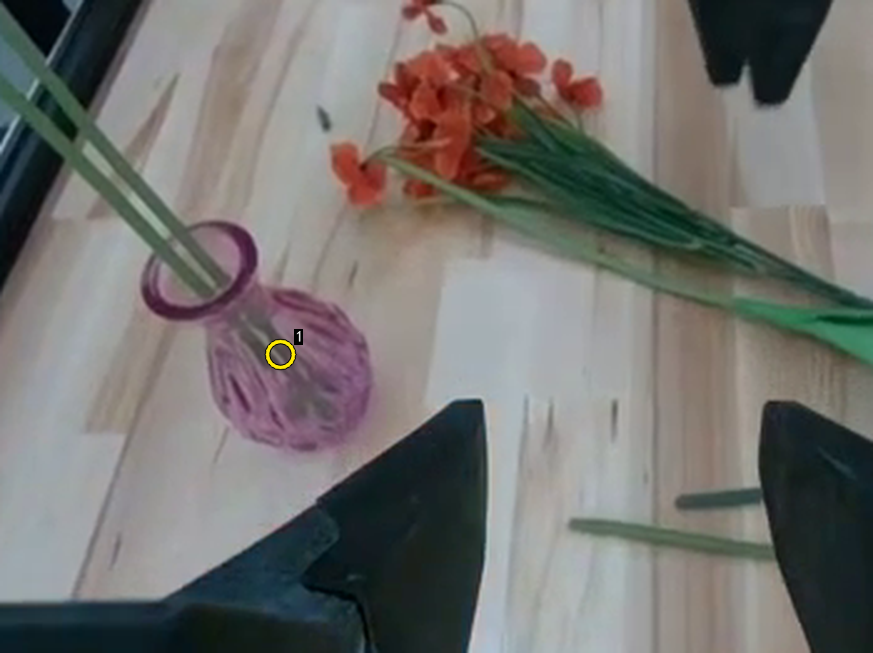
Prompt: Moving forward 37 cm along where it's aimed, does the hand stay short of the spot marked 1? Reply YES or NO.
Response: NO.

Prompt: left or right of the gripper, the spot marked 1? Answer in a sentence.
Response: To center on the spot marked 1, the arm must translate left.

